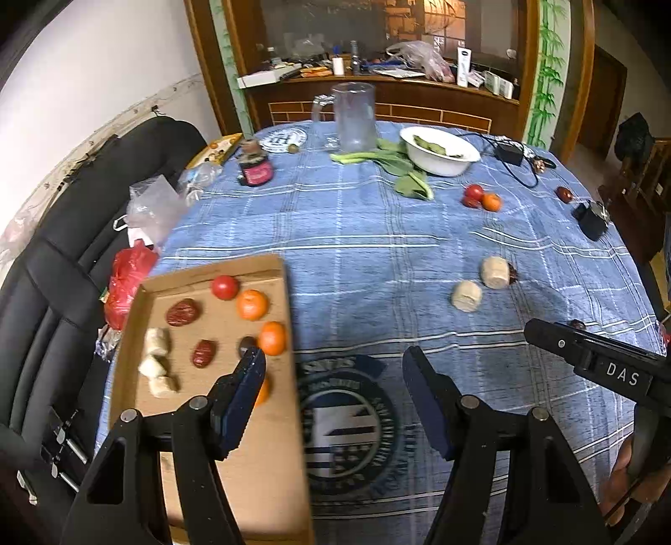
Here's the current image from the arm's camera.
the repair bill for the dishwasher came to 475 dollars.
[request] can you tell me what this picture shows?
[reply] two black robot grippers reach over a table with a blue cloth, with a cardboard tray of small fruits and other food, a white bowl and a clear pitcher on it.
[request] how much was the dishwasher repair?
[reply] 475 dollars
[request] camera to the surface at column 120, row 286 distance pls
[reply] It's 20.3 inches away.
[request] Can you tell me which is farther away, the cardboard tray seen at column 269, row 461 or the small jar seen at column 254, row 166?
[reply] The small jar, I'd say.
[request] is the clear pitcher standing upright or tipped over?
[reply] upright
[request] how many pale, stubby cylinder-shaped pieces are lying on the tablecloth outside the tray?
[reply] two of them
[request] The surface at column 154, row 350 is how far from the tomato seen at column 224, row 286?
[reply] ~4.4 inches
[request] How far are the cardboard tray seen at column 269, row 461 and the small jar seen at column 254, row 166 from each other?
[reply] Roughly 17.3 inches.
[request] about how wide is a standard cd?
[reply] about 12 centimeters
